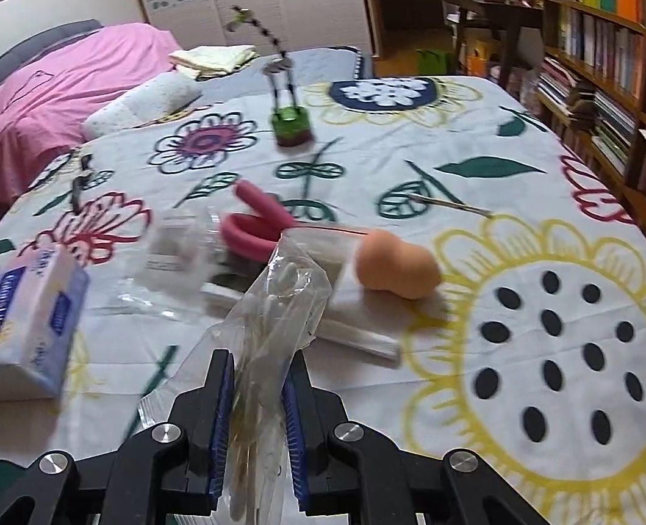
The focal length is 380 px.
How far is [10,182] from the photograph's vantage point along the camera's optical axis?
3.762ft

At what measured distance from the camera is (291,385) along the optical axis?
97 millimetres

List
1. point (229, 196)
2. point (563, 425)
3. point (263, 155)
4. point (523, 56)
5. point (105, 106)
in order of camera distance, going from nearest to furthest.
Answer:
point (563, 425), point (229, 196), point (263, 155), point (105, 106), point (523, 56)

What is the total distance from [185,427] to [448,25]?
522.6cm

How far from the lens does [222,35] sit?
3241 millimetres

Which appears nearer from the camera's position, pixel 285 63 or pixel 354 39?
pixel 285 63

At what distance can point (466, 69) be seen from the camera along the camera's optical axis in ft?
7.99

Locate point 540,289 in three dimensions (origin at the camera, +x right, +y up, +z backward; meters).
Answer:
(0.151, -0.018, -0.229)

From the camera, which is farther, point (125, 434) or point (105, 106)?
point (105, 106)

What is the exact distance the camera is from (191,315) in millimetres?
249

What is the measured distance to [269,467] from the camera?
0.11m

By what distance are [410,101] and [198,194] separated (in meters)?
0.30

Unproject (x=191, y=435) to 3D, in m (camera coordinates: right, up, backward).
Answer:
(-0.028, -0.039, -0.073)

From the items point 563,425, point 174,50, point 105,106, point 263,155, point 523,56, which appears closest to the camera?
point 563,425

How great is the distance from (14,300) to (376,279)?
0.26 metres

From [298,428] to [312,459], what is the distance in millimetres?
11

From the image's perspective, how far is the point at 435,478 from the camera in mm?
68

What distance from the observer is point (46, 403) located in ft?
0.66

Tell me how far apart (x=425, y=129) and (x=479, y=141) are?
6.4 cm

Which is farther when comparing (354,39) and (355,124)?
(354,39)

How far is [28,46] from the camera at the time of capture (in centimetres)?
165.5

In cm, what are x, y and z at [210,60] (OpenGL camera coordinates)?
(-69.0, 132.9, -212.2)

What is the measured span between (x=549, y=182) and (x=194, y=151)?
15.78 inches
